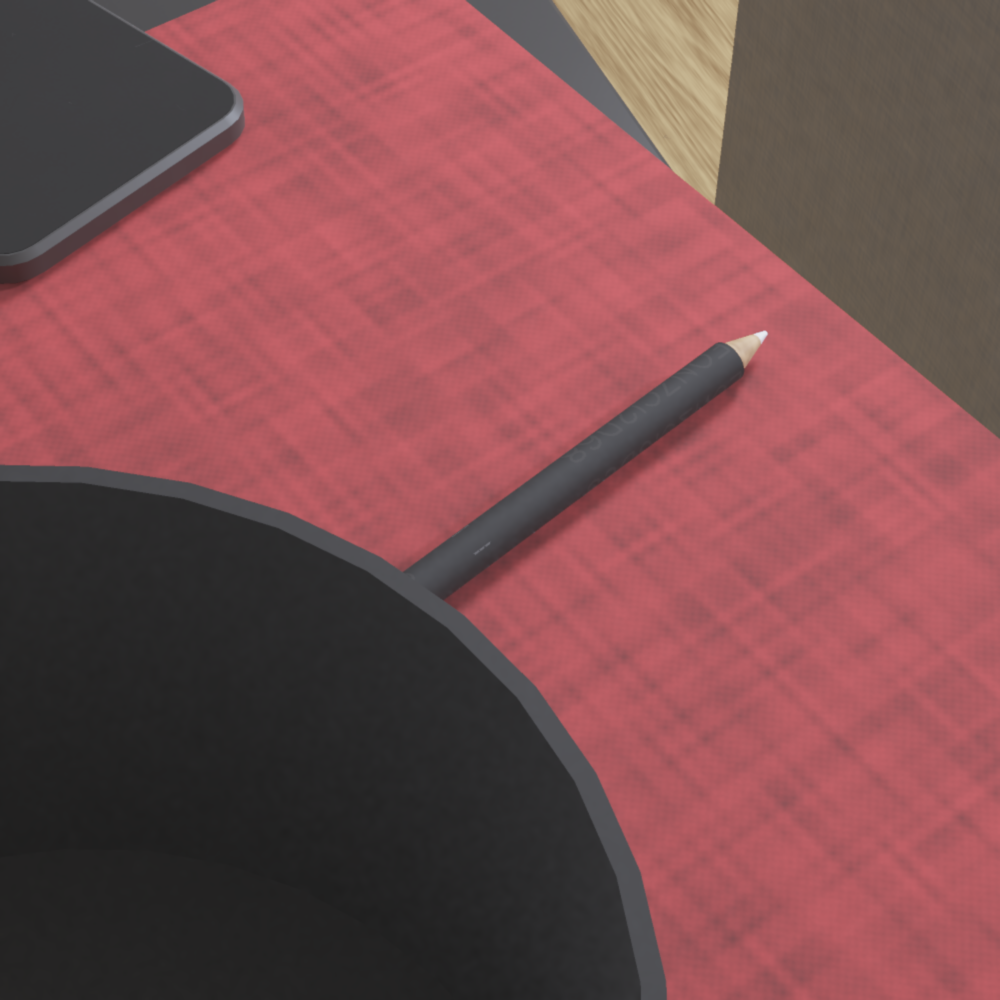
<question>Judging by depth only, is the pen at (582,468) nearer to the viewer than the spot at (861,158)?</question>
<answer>yes</answer>
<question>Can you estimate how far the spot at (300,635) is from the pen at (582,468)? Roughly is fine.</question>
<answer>roughly 12 centimetres</answer>
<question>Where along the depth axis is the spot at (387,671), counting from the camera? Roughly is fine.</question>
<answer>31 centimetres.</answer>
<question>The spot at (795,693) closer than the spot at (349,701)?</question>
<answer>no</answer>
